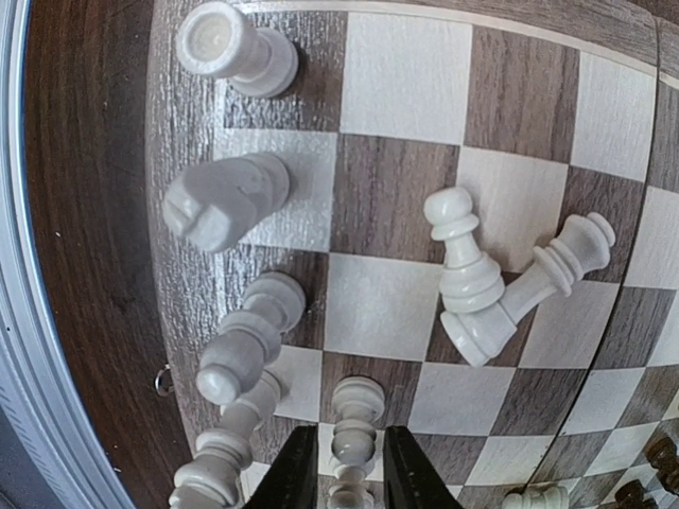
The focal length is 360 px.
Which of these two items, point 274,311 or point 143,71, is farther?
point 143,71

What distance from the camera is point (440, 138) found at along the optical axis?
0.081m

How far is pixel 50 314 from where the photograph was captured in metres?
0.146

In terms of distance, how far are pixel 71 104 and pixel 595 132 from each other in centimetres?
18.4

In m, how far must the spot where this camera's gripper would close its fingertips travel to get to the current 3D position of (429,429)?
0.032

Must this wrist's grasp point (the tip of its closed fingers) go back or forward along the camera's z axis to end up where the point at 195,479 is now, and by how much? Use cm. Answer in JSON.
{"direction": "back", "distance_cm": 2.6}

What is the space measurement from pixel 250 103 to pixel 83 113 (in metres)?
0.089

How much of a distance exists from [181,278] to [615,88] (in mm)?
134

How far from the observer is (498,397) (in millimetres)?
102

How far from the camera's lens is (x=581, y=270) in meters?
0.072

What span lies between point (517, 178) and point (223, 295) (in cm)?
8.6

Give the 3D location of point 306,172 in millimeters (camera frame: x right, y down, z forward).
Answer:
(-9, -20, 87)

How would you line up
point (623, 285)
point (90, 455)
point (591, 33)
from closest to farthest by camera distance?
point (591, 33) → point (623, 285) → point (90, 455)

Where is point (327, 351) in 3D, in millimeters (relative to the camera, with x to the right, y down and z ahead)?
(-5, 29, 103)

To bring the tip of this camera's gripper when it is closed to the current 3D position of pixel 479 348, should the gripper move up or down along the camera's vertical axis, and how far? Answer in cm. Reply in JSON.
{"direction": "up", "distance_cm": 3.2}

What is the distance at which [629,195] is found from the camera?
78mm

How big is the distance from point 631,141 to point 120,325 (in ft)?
0.664

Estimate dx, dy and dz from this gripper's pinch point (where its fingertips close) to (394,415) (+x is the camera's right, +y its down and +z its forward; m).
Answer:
(0.014, -0.002, 0.016)

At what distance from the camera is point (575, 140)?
0.076 meters

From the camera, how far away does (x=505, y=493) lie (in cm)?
11.8

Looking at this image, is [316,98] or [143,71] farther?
[143,71]

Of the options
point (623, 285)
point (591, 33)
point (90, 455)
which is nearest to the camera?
point (591, 33)

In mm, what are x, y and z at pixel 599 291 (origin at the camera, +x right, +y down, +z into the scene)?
(75, 12, 87)

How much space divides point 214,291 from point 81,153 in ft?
0.290

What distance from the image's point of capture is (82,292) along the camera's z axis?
138mm

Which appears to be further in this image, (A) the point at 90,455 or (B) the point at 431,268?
(A) the point at 90,455

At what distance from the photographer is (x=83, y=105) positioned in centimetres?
11.0
